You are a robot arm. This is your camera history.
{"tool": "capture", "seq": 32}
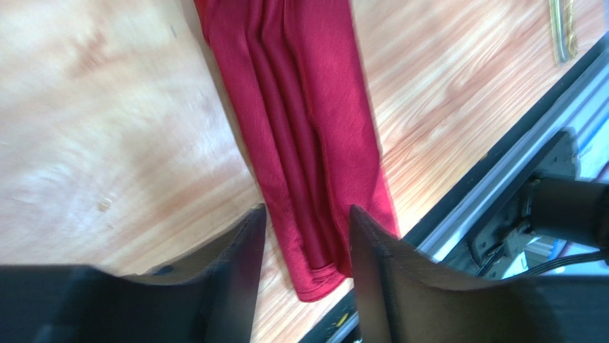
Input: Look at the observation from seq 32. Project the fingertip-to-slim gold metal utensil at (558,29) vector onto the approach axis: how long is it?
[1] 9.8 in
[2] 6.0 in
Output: [1] 9.8 in
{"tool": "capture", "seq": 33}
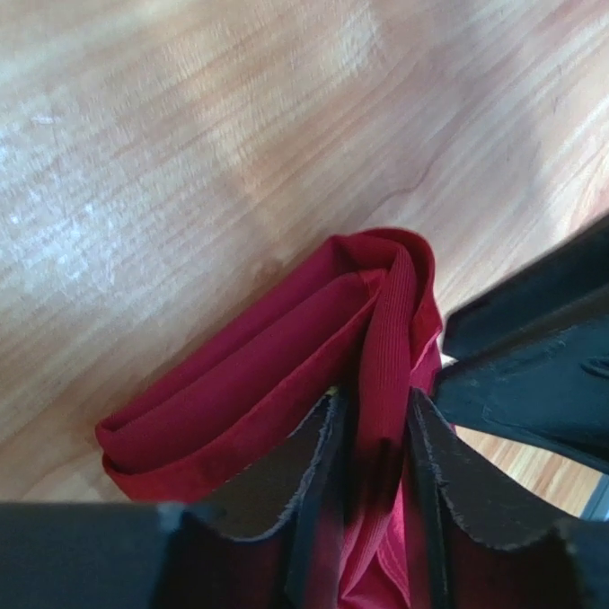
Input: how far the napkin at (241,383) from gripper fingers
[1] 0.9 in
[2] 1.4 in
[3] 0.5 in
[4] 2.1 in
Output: [2] 1.4 in
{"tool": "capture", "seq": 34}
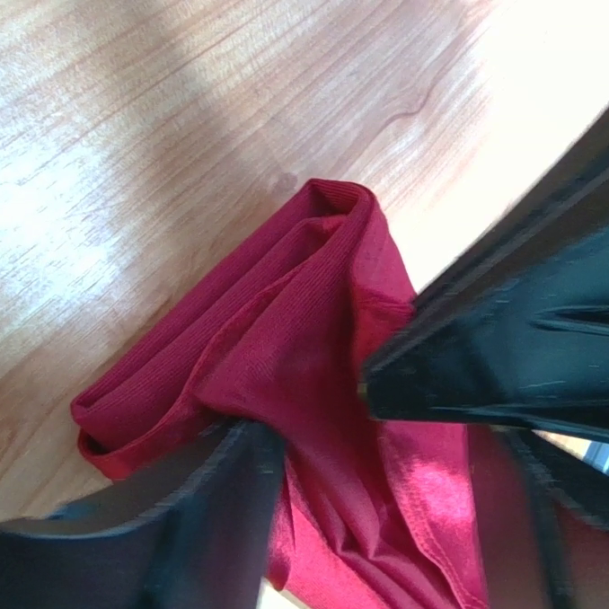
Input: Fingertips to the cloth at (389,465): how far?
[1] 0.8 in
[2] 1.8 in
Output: [1] 0.8 in
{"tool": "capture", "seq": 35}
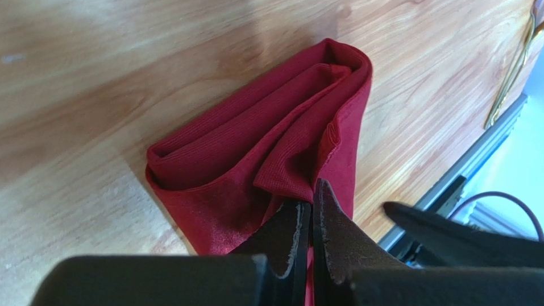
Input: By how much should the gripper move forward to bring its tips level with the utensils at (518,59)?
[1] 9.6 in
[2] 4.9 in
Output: [1] 9.6 in
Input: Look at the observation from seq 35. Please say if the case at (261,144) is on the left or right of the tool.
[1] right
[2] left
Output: [2] left
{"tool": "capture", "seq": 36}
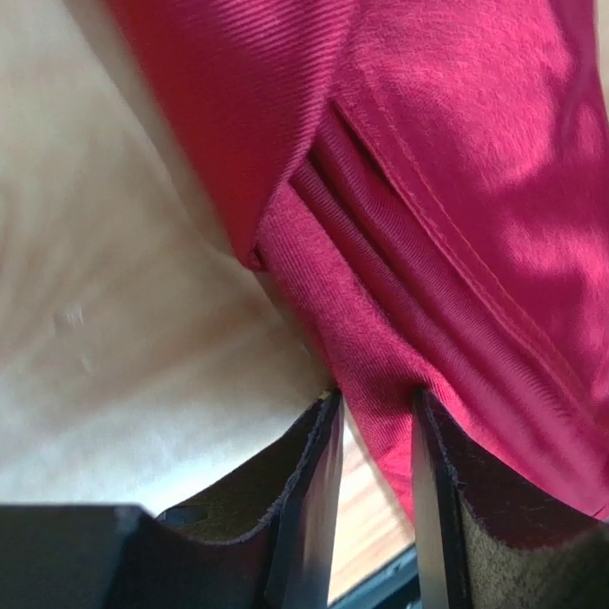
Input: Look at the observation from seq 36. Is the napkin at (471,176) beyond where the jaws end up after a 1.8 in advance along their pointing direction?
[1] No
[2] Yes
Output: [1] No
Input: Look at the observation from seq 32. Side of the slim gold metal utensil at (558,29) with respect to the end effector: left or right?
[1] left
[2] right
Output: [2] right
